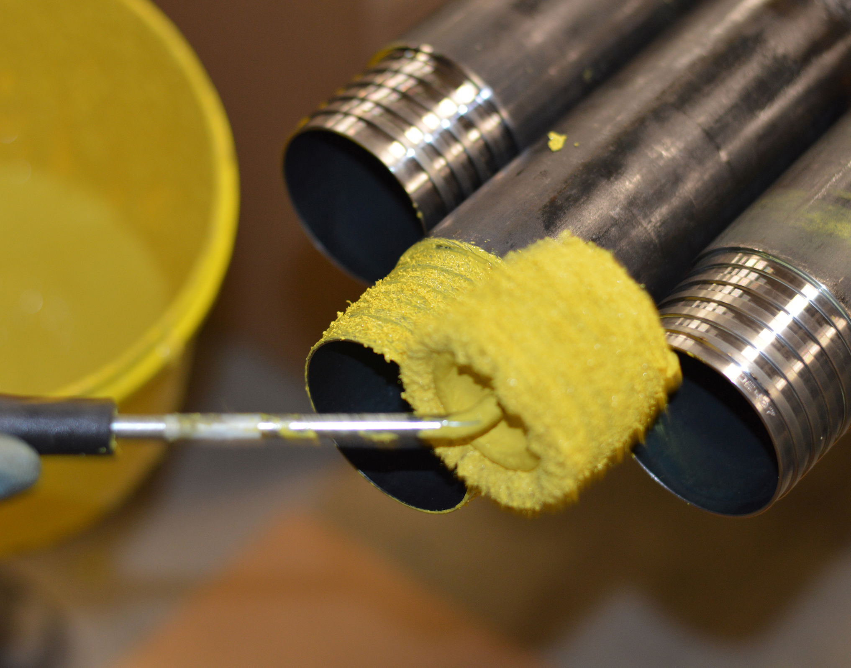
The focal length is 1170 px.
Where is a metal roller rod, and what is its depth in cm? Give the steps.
Location: (278, 425)
Opposite edges: (111, 428), (479, 423)
Size in pixels = sqrt((479 - 111)^2 + (428 - 423)^2) = 368 px
Actual size: about 9.8 cm
Depth = focal length * actual size / size in pixels = 1170 * 9.8 / 368 = 31.2 cm
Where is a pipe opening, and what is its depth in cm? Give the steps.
Location: (379, 394)
Opposite edges: (324, 345), (440, 511)
Size in pixels = sqrt((440 - 324)^2 + (511 - 345)^2) = 203 px
Actual size: about 6.2 cm
Depth = focal length * actual size / size in pixels = 1170 * 6.2 / 203 = 35.7 cm
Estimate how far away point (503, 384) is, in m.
0.30
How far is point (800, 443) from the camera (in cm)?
31.6
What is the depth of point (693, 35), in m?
0.37
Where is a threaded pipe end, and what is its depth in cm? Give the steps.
Location: (399, 140)
Opposite edges: (307, 227), (481, 83)
Size in pixels = sqrt((481 - 307)^2 + (227 - 83)^2) = 226 px
Actual size: about 7.1 cm
Depth = focal length * actual size / size in pixels = 1170 * 7.1 / 226 = 36.8 cm
